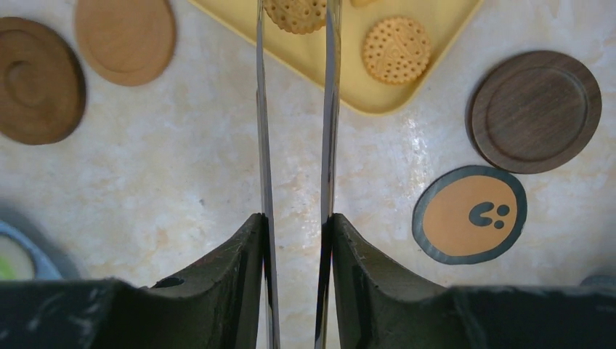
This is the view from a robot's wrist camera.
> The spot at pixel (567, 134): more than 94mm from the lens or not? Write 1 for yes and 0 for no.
1
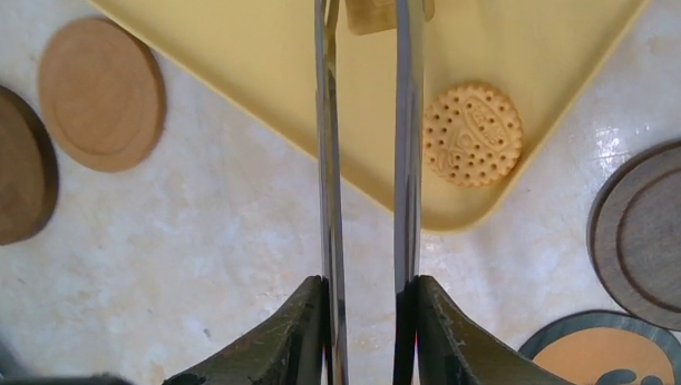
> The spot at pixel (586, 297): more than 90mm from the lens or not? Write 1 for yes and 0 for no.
1
